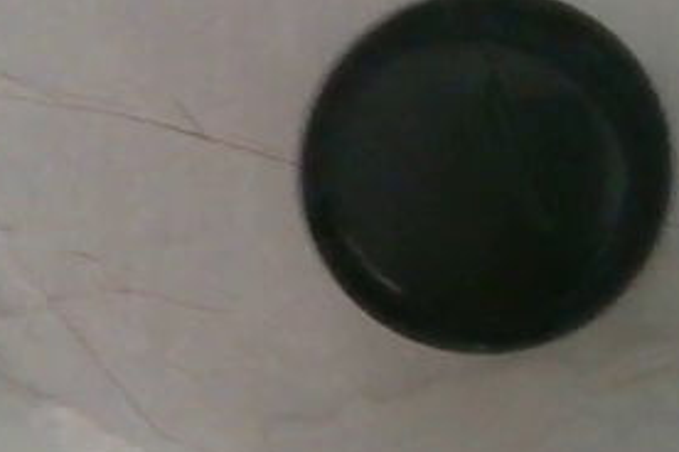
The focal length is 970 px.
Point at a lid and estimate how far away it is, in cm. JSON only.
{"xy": [485, 138], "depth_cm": 12.3}
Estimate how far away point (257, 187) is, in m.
0.15
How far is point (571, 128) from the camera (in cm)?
12.0
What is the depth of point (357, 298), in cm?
13.5
